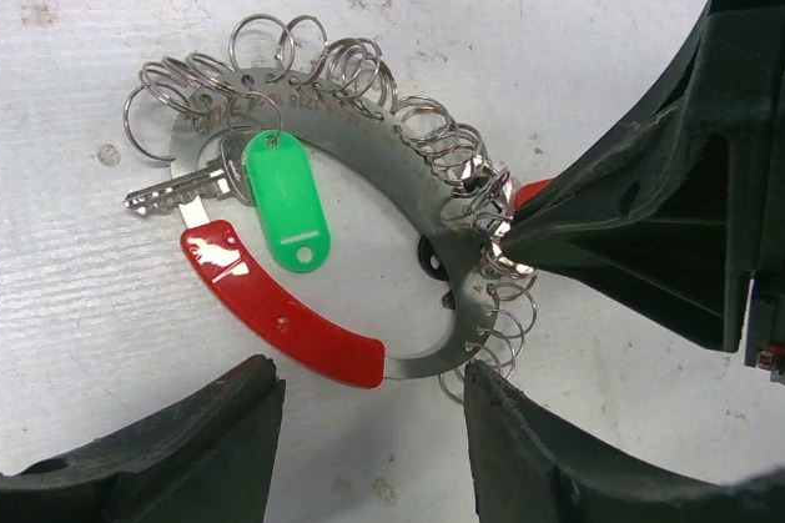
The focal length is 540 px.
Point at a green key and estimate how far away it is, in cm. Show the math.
Pixel: (286, 199)
Opposite edges: (266, 132), (307, 271)
Apparent size = √((307 − 266)² + (271 − 132)²) = 145 px
Physical size ≈ 4.9 cm
Depth = focal length × physical size ÷ apparent size = 540 × 4.9 ÷ 145 = 18.2 cm
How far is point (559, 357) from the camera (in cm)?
22.8
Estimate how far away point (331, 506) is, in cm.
18.5
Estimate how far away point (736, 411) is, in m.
0.267
